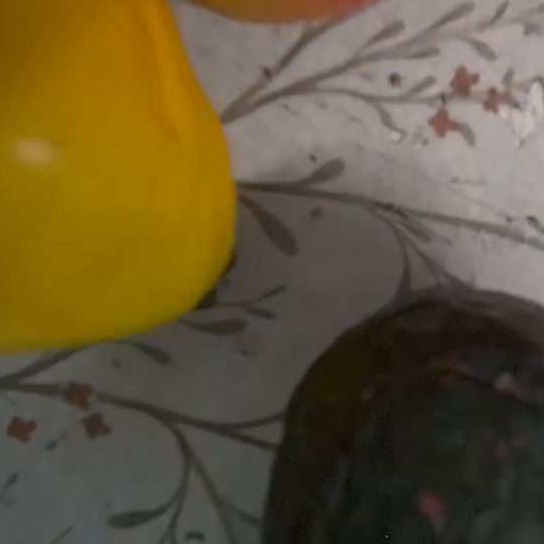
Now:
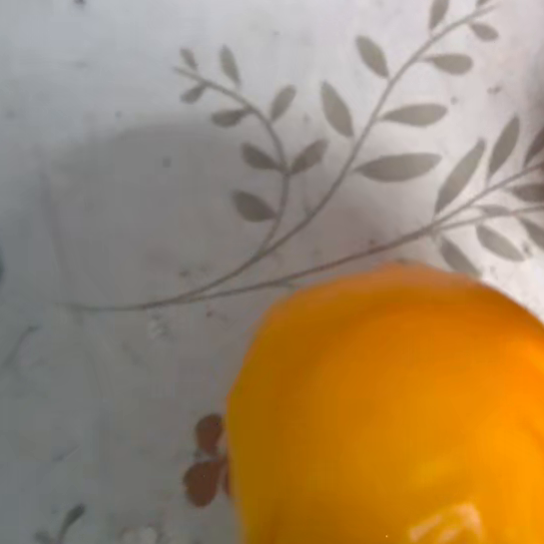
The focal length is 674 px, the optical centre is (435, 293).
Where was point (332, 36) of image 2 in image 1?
out of view
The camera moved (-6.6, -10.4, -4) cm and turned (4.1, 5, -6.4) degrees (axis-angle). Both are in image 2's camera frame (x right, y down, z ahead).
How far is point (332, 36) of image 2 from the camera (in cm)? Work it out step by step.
Match in image 1: out of view, so can't triangulate
Depth ≈ 10.4 cm
